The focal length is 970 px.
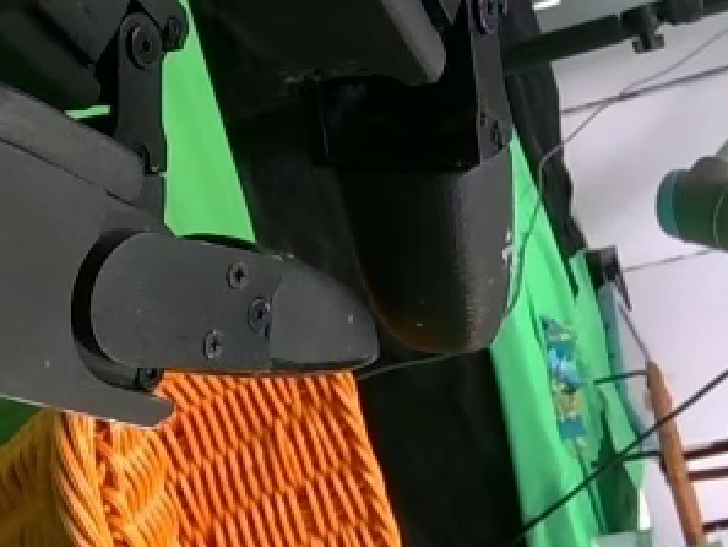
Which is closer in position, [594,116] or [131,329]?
[131,329]

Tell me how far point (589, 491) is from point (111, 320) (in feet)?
2.96

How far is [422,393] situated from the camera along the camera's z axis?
85.1 cm

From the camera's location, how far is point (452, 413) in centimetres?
85.1

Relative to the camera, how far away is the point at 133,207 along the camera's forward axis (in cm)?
10.6

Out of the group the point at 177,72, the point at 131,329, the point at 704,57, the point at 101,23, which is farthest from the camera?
the point at 704,57

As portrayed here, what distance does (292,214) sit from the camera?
2.804 feet

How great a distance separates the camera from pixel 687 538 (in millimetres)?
1020

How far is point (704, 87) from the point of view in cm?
174.0

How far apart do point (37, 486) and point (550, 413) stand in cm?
69.7

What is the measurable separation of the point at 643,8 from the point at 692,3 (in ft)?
0.12

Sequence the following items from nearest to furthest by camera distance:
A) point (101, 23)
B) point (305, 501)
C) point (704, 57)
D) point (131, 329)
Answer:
point (131, 329)
point (101, 23)
point (305, 501)
point (704, 57)

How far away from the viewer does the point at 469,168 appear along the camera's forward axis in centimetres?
13.6

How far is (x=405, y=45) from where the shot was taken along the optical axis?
116mm

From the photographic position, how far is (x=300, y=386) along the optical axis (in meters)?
0.40

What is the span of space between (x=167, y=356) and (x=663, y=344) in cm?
193.2

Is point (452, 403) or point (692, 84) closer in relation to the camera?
point (452, 403)

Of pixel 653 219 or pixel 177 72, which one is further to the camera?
pixel 653 219

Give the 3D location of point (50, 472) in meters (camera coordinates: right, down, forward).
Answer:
(-0.072, 0.045, 0.226)

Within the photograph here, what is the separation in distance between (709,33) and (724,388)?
0.69 m

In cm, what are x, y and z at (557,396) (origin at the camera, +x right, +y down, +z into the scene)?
(18.1, 11.3, 91.5)

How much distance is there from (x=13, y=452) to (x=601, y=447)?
91.9 centimetres

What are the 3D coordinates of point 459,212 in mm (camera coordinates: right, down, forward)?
(14, -9, 140)
